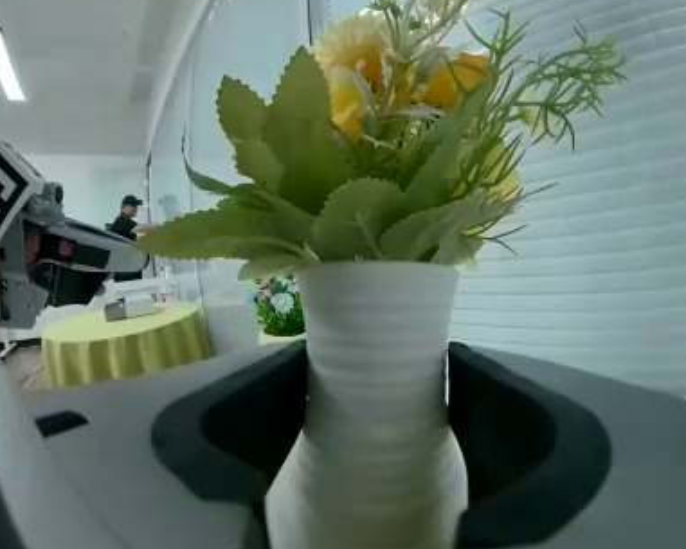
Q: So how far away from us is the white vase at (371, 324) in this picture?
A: 9.0 cm
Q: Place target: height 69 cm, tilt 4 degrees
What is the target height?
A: 69 cm
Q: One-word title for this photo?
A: Bouquet
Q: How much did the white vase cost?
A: I can't tell its price from the photo.
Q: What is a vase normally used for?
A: Holding and displaying flowers
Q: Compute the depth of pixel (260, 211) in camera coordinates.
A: 9.8 cm
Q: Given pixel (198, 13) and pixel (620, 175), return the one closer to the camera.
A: pixel (620, 175)
